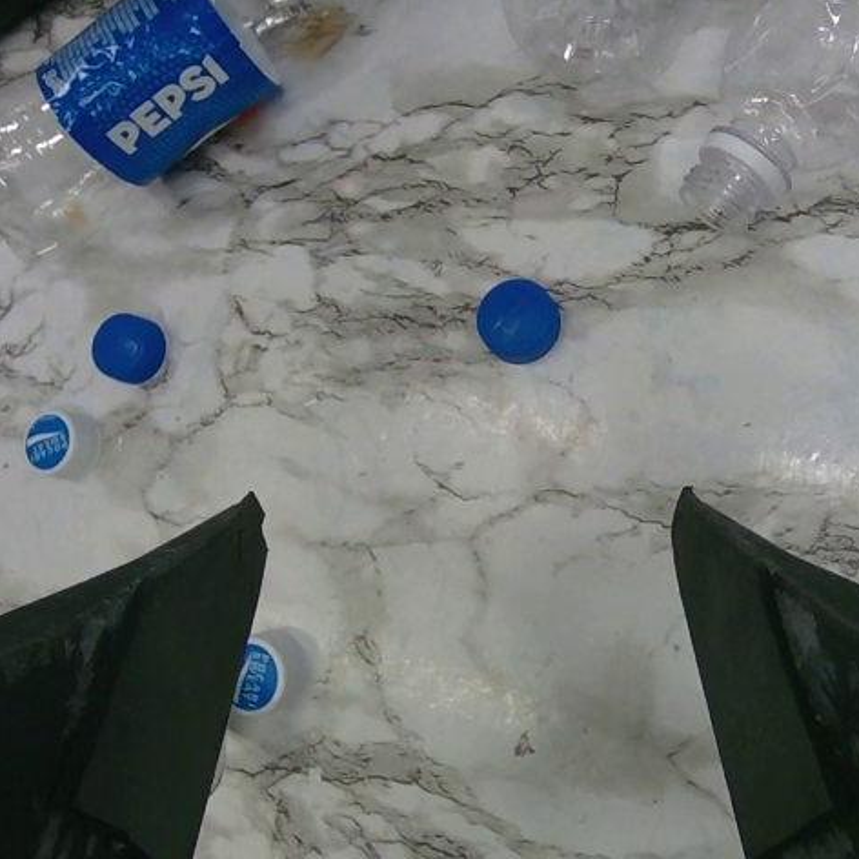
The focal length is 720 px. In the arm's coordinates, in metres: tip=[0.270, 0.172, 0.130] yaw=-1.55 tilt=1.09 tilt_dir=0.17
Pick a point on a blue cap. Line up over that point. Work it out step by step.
Blue cap: pixel (517, 321)
Going straight down, the gripper lands at: (568, 541)
Error right in the image ≈ -0.012 m
Error up in the image ≈ 0.079 m
Image right, in the arm's axes = (cos(yaw), sin(yaw)) = (cos(-1.55), sin(-1.55)) = (0.021, -1.000)
Image up, in the arm's axes = (-sin(yaw), cos(yaw)) = (1.000, 0.021)
Move = error right × image right + error up × image up = -0.012 × (0.021, -1.000) + 0.079 × (1.000, 0.021) = (0.079, 0.014) m
Target = tip + move = (0.270, 0.172) + (0.079, 0.014) = (0.349, 0.186) m
Length of the move = √(0.079² + 0.014²) = 0.080 m
Already lined up (within 0.02 m)? 0.080 ≥ 0.02, so no
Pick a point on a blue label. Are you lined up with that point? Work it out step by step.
Blue label: pixel (157, 75)
Going straight down, the gripper lands at: (568, 541)
Error right in the image ≈ -0.144 m
Error up in the image ≈ 0.180 m
Image right, in the arm's axes = (cos(yaw), sin(yaw)) = (cos(-1.55), sin(-1.55)) = (0.021, -1.000)
Image up, in the arm's axes = (-sin(yaw), cos(yaw)) = (1.000, 0.021)
Move = error right × image right + error up × image up = -0.144 × (0.021, -1.000) + 0.180 × (1.000, 0.021) = (0.177, 0.148) m
Target = tip + move = (0.270, 0.172) + (0.177, 0.148) = (0.447, 0.320) m
Length of the move = √(0.177² + 0.148²) = 0.231 m
Lined up (within 0.02 m)? 0.231 ≥ 0.02, so no
